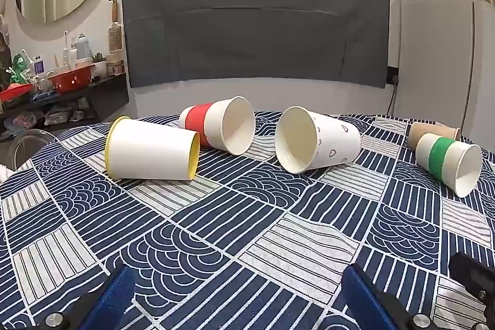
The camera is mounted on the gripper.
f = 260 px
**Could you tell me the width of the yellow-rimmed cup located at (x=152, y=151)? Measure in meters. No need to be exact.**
approximately 0.06 meters

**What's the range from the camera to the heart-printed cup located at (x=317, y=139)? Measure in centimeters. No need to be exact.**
approximately 24 centimeters

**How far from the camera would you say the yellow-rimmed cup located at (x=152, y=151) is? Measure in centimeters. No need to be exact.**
approximately 25 centimeters

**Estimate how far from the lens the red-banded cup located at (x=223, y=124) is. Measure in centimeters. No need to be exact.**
approximately 31 centimeters

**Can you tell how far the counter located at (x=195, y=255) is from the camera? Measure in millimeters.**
approximately 187 millimeters

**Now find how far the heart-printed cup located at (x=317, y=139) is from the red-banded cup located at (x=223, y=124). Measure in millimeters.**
approximately 124 millimeters

